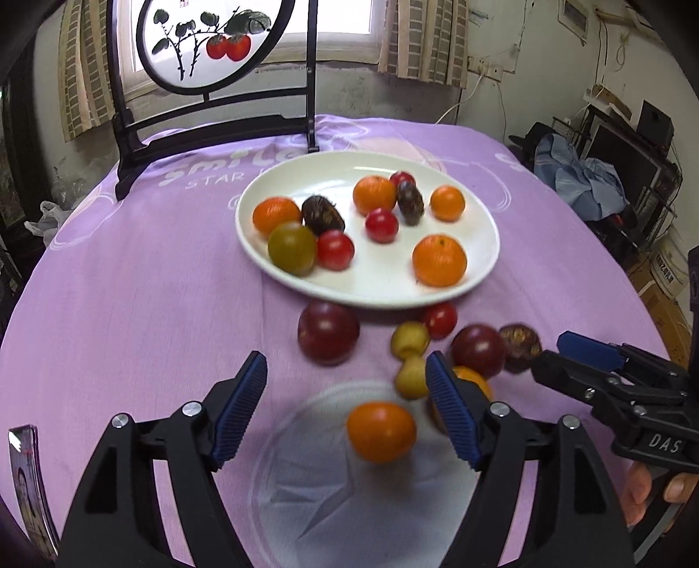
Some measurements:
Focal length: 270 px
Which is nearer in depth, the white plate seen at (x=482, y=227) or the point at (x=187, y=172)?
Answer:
The white plate seen at (x=482, y=227).
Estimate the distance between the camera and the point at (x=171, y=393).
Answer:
14.8 cm.
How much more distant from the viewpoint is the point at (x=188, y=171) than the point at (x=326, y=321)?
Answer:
19.1 cm.
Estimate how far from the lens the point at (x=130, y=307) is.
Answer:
18.7 cm.
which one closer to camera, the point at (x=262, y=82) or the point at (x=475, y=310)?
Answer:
The point at (x=475, y=310).
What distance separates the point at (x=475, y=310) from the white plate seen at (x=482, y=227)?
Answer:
9.5 cm.
